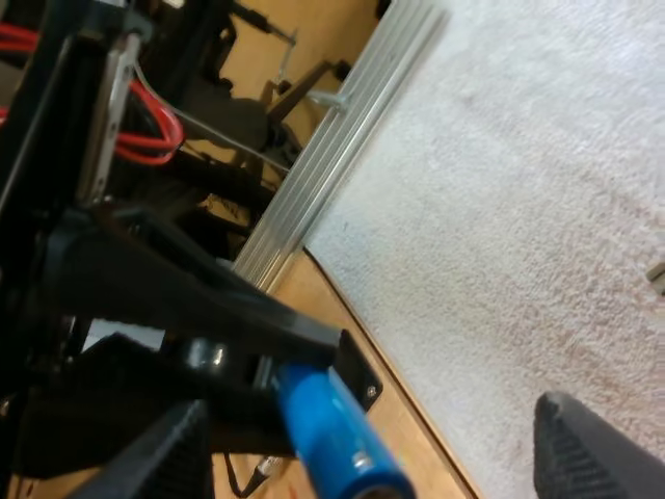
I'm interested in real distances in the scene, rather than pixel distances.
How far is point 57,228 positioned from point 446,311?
35.1 cm

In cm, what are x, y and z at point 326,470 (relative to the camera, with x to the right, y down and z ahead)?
(-0.3, 4.3, 12.9)

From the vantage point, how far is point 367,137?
2.032 feet

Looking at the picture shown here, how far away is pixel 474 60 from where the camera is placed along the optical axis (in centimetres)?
52.5

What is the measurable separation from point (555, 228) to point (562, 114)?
0.083m

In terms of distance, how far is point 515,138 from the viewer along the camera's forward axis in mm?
463

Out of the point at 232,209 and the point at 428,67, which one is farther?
the point at 232,209

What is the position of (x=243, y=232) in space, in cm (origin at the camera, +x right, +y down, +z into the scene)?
(-37.0, -10.6, 242.3)

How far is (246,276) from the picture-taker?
2.329ft

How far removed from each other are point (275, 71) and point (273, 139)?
0.438m

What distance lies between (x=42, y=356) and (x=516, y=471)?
301 millimetres

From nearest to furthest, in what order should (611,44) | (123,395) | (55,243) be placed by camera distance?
(55,243), (123,395), (611,44)

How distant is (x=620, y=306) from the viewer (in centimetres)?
36.2

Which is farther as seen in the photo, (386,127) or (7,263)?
(386,127)

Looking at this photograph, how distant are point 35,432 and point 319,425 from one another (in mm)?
74

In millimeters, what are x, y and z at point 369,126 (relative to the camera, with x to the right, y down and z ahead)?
(28, -130, 618)

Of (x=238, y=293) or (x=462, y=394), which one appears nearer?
(x=238, y=293)

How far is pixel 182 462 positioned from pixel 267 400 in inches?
3.41

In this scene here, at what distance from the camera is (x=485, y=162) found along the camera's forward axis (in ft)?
1.575

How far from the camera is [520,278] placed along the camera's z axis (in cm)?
42.2

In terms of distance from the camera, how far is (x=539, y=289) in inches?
16.04

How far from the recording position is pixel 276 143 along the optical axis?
6.910 feet

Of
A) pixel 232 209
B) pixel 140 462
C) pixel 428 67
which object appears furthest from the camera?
pixel 232 209
